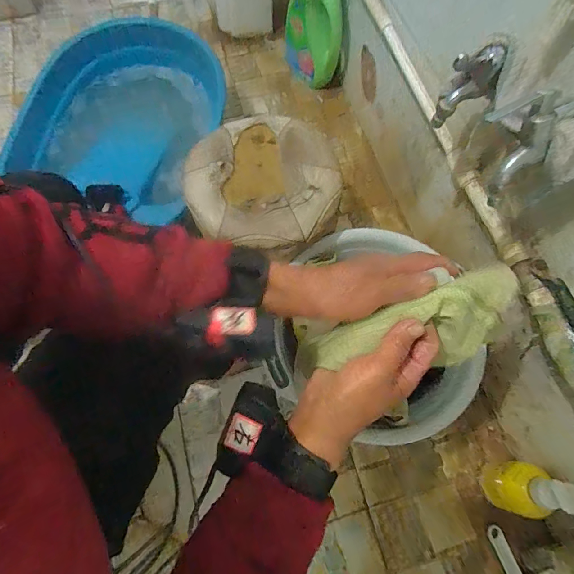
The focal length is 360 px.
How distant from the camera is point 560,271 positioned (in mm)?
490

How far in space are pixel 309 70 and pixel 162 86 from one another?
0.40 m

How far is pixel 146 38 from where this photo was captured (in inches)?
34.38

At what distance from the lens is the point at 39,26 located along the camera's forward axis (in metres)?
1.13

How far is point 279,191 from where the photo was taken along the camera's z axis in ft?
1.97

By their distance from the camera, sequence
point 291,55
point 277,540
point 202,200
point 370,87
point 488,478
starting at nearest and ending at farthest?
point 277,540 < point 202,200 < point 488,478 < point 370,87 < point 291,55

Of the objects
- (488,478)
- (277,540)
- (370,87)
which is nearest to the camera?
(277,540)

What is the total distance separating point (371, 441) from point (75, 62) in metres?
1.06

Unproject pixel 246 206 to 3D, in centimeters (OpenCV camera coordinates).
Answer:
(-6.8, -13.6, 60.5)

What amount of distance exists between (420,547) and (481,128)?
72.0 cm

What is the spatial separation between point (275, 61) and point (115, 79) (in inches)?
18.13

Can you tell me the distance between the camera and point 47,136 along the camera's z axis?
865mm

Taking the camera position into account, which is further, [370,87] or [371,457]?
[370,87]

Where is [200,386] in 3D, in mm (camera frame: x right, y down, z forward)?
(-176, 201, 730)

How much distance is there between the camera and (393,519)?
0.67 metres

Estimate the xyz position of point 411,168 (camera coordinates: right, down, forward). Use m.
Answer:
(0.268, -0.257, 0.782)

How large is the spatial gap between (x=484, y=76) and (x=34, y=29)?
137.9 centimetres

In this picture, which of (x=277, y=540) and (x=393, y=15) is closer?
(x=277, y=540)

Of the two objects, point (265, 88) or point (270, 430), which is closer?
point (270, 430)

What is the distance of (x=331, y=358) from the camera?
0.30 m

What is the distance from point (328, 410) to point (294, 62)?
1.03m

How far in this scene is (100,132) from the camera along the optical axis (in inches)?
35.65

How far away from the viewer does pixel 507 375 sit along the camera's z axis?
0.66m
